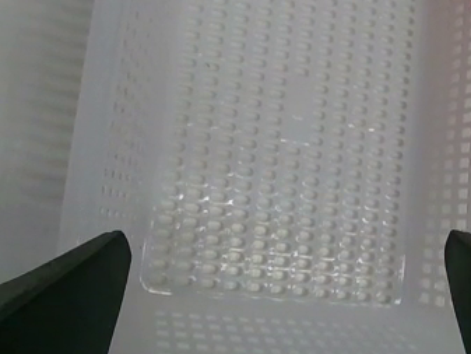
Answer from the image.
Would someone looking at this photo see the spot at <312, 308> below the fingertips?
yes
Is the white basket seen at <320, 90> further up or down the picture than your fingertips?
up
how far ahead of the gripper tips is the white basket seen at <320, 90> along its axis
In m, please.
0.213
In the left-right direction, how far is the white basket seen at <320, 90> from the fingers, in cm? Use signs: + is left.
-2.2
